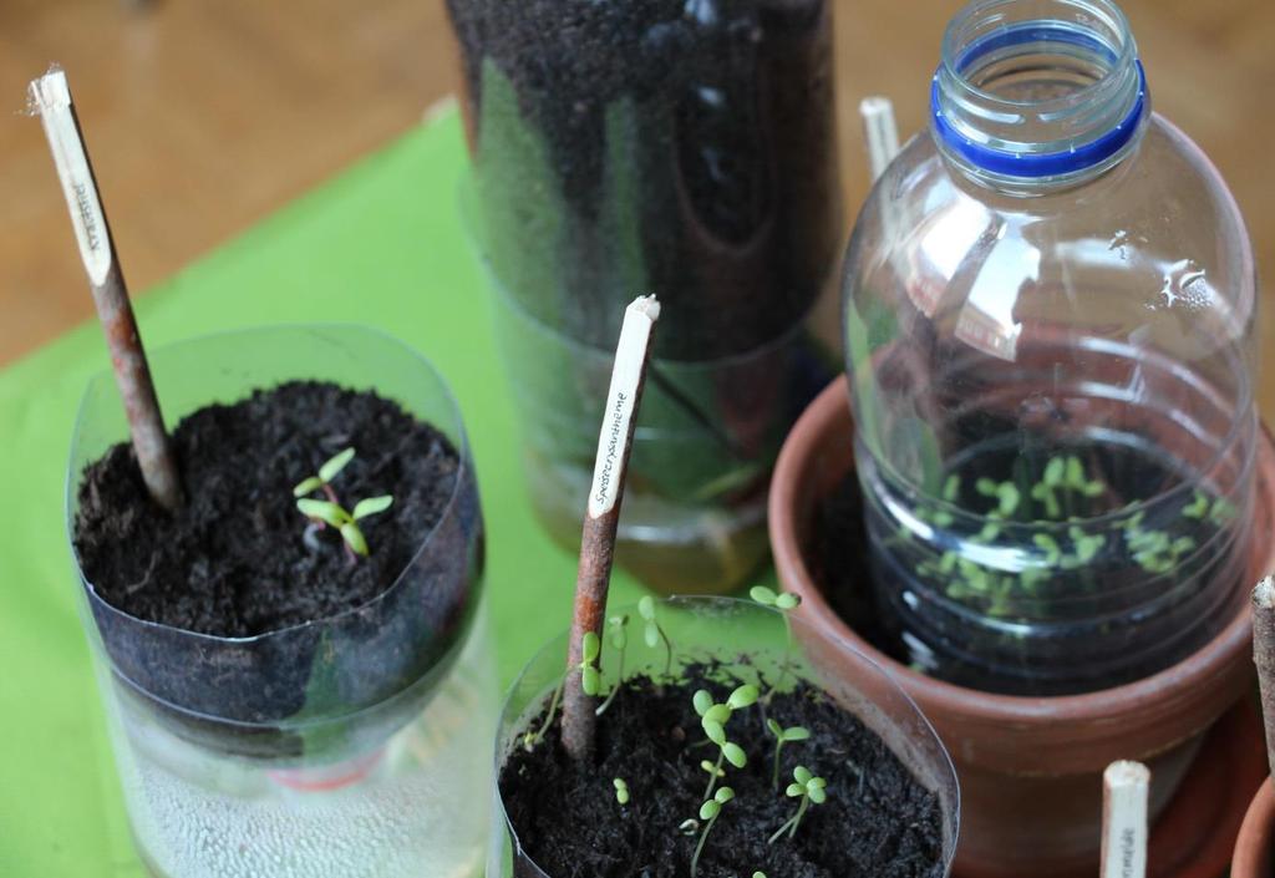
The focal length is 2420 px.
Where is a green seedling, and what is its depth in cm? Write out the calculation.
Position in the image: (719, 727)
Edge pixels: (711, 793), (732, 691)
Size in the image = √((732 − 711)² + (793 − 691)²) = 104 px
Physical size ≈ 2.0 cm
Distance from the camera = focal length × physical size ÷ size in the image = 2420 × 2.0 ÷ 104 = 46.5 cm
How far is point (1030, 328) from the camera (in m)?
0.53
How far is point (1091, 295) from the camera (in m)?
0.52
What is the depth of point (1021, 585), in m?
0.54
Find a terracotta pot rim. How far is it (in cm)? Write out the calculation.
Position in the image: (964, 695)
Edge pixels: (768, 512), (1202, 726)
Size in the image = √((1202 − 768)² + (726 − 512)²) = 484 px
Physical size ≈ 9.9 cm
Distance from the camera = focal length × physical size ÷ size in the image = 2420 × 9.9 ÷ 484 = 49.5 cm
